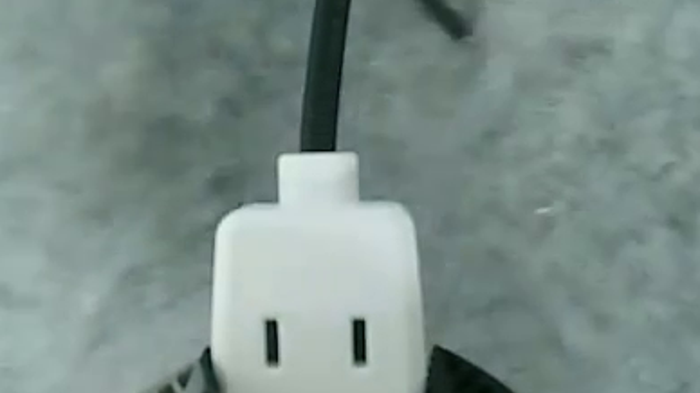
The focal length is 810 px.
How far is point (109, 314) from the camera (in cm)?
18.0
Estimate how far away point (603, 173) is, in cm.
15.9
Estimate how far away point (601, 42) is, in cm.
15.6
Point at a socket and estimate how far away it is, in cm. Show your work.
Location: (322, 348)
Endpoints: (211, 354), (428, 354)
Size in pixels = 428 - 211 = 217 px
True size ≈ 3.2 cm
Depth = focal length * true size / size in pixels = 810 * 3.2 / 217 = 11.9 cm
